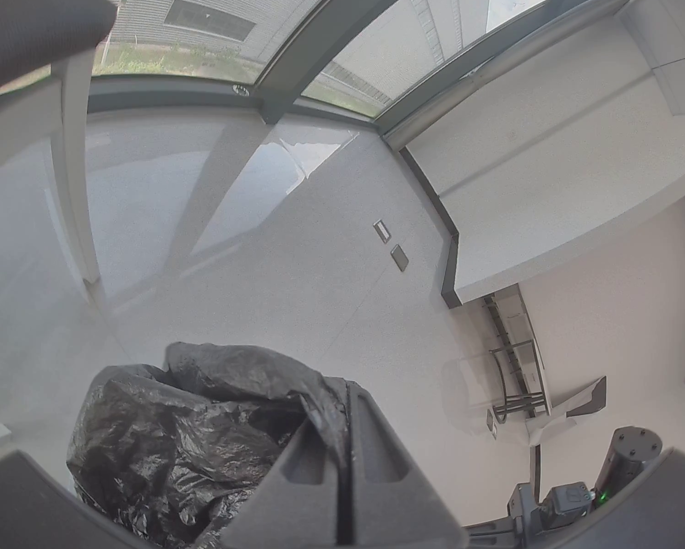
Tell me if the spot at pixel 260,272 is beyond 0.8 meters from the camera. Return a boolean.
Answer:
false
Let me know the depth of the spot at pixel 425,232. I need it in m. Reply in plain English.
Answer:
From the viewpoint of this photo, the spot at pixel 425,232 is 1.75 meters away.
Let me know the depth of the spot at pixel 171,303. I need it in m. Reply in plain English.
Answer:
The distance between the lens and the spot at pixel 171,303 is 0.41 meters.
